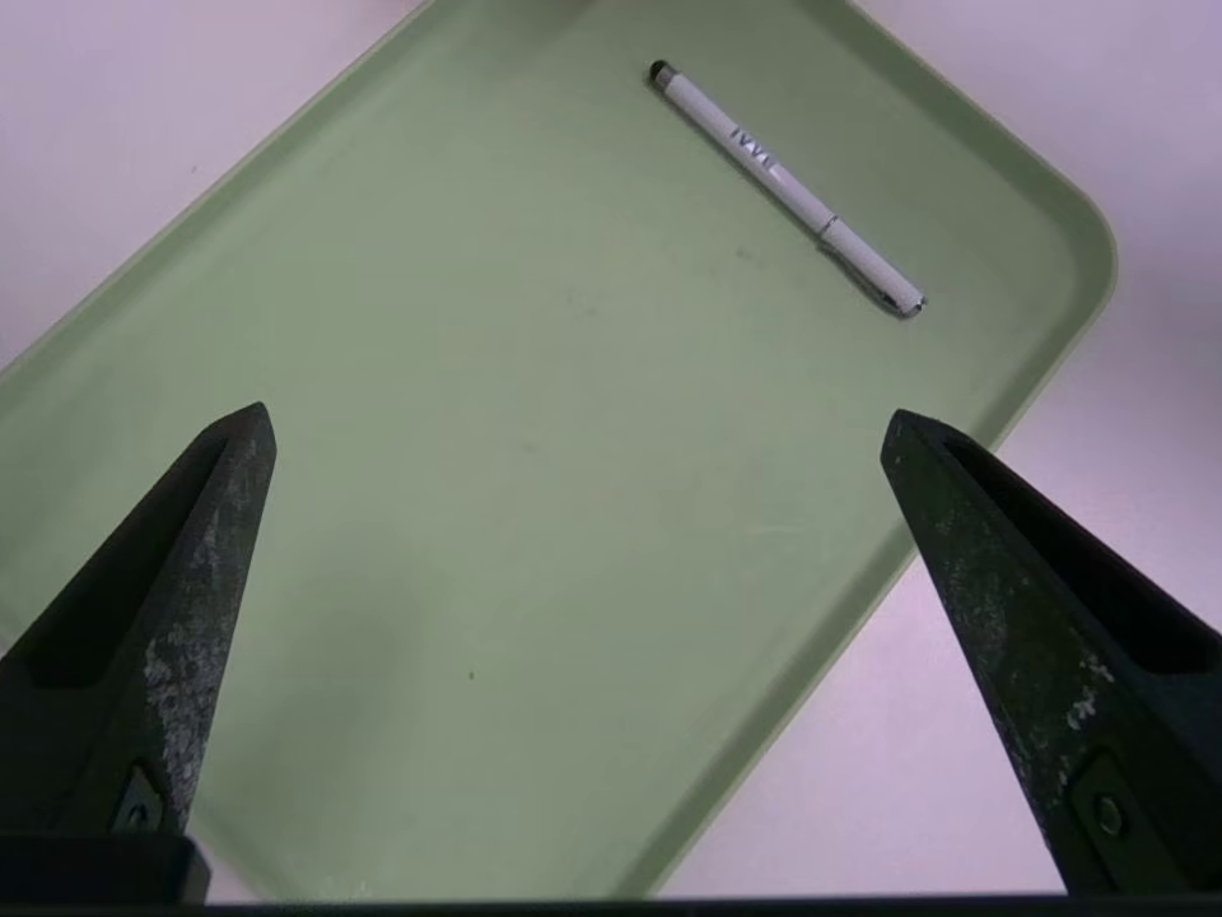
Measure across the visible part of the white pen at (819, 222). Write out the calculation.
Actual size ≈ 13.8 cm
Edges: (651, 67), (917, 312)
Apparent size = √((917 - 651)² + (312 - 67)²) = 362 px
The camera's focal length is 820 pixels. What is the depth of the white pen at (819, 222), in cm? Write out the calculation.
Depth = focal length · actual size / apparent size = 820 · 13.8 / 362 = 31.3 cm
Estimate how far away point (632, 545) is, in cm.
28.5
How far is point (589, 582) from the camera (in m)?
0.28
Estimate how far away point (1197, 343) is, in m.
0.32
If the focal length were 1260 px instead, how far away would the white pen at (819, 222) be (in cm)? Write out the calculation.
Depth = focal length · actual size / apparent size = 1260 · 13.8 / 362 = 48.0 cm
